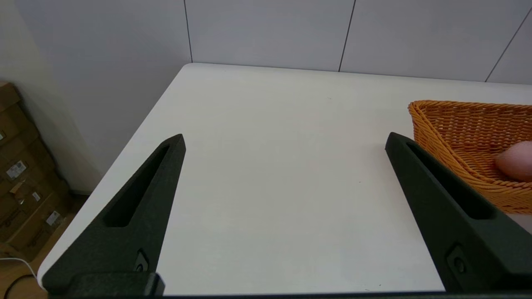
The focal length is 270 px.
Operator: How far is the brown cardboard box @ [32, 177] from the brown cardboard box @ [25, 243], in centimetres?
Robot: 23.5
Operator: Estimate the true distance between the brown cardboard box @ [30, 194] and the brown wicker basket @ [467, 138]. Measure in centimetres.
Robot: 126.5
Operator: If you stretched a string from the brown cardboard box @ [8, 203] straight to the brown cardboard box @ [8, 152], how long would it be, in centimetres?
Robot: 16.9
